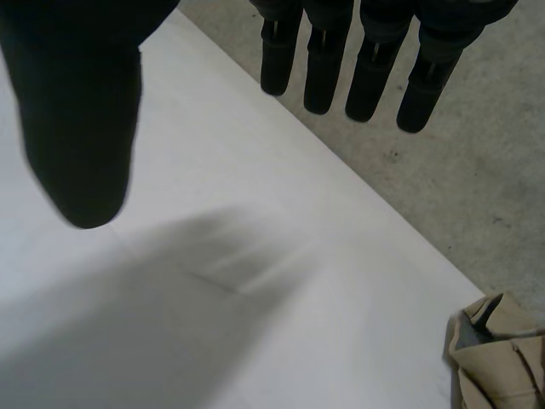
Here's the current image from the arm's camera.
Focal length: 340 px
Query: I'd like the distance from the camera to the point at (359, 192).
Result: roughly 57.8cm
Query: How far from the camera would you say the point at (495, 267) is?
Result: roughly 58.5cm
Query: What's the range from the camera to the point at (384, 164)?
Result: roughly 64.5cm
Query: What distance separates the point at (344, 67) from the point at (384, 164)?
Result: roughly 20.4cm
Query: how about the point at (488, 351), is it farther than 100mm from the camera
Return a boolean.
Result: true
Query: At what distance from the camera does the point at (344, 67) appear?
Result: roughly 65.4cm
